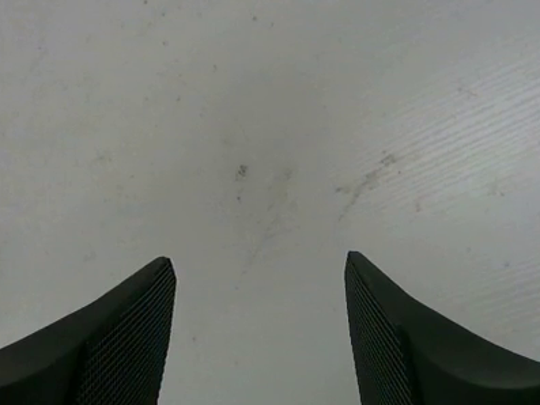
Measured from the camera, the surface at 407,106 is 33 centimetres away.
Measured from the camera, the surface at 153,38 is 40 centimetres away.
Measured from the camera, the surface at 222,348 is 35 centimetres away.
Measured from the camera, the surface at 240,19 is 38 centimetres away.
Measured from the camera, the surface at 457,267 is 31 centimetres away.
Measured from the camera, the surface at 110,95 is 41 centimetres away.
